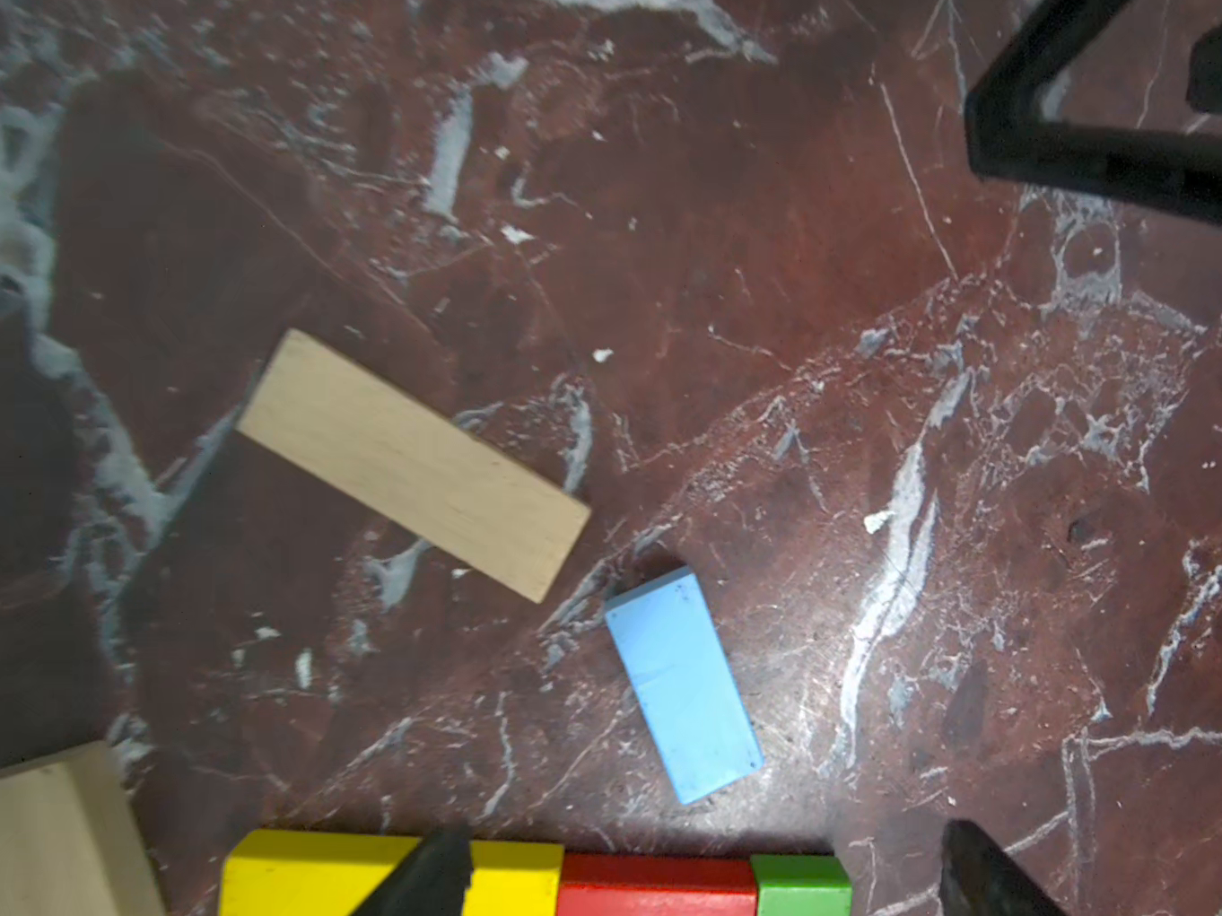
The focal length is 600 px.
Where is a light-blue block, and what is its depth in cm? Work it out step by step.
Position in the image: (659, 618)
Edges: (645, 585), (725, 784)
Span in the image = sqrt((725 - 645)^2 + (784 - 585)^2) = 214 px
Actual span: about 6.2 cm
Depth = focal length * actual span / span in the image = 600 * 6.2 / 214 = 17.4 cm
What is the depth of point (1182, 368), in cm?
21.3
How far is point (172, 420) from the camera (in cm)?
16.9
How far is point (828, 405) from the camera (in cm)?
19.5
